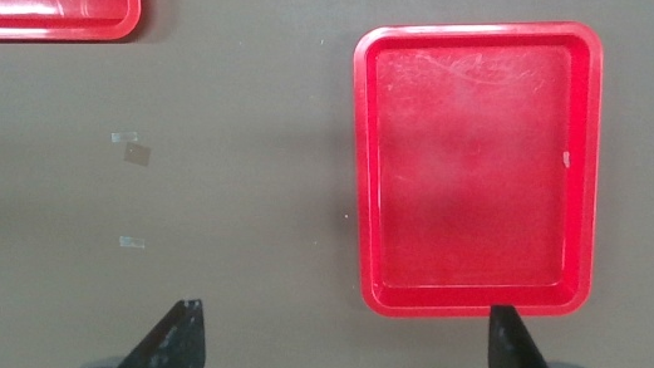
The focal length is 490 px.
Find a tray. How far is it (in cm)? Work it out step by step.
Position in the image: (473, 168)
Edge pixels: (477, 25), (482, 317)
Size in the image = √((482 - 477)² + (317 - 25)²) = 292 px
Real size ≈ 33.0 cm
Depth = focal length × real size / size in the image = 490 × 33.0 / 292 = 55.4 cm
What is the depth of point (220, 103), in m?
0.560
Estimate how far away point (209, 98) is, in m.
0.560
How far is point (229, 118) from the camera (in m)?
0.563
